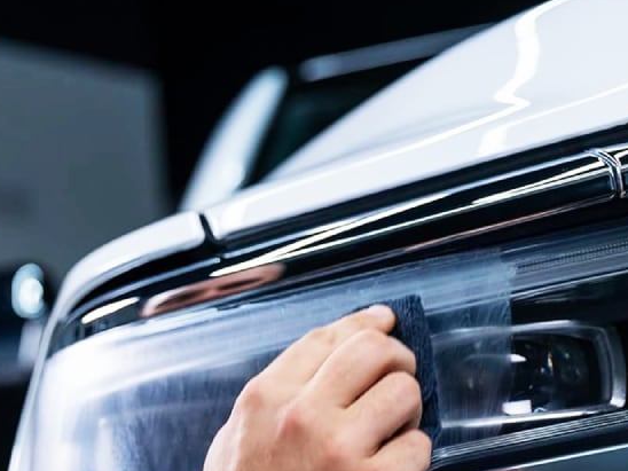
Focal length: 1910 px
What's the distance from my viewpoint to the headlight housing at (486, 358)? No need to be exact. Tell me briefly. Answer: Maybe 115 centimeters.
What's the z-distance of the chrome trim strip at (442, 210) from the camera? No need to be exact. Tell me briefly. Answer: About 114 centimeters from the camera.
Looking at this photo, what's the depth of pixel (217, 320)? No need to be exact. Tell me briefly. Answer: The camera is 119 centimeters from pixel (217, 320).
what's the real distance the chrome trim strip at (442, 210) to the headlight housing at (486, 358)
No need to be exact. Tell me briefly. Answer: roughly 9 centimeters
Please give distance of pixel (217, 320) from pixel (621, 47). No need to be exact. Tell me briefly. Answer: roughly 30 centimeters
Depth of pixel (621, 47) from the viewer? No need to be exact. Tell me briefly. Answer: Around 118 centimeters.
